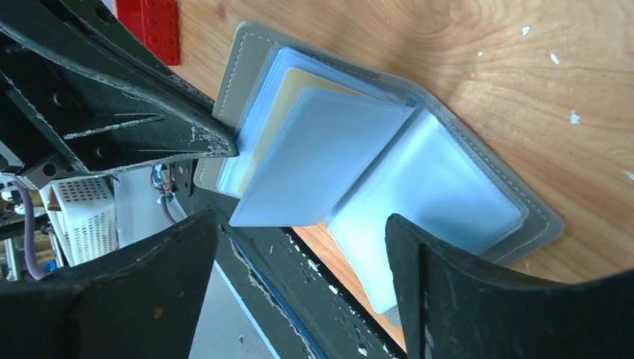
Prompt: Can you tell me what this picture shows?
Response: A close-up view shows a grey stitched holder lying open with pale bluish sheets inside on a wooden surface, with dark gripper parts in the foreground, a red object at the top and a white basket at the left.

Prompt: Where along the depth axis is pixel (214, 30), counting from the camera? Roughly is fine.
Response: About 27 cm

Prompt: Taking depth into account, what's the distance between pixel (214, 30) and the red block at (152, 25)? Roughly is fine.
Response: About 8 cm

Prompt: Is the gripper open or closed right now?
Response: The two dark fingers at the bottom edge are apart, so the gripper looks open.

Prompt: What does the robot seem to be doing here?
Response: It seems to be opening or handling a grey folding holder with pale sheets or cards inside.

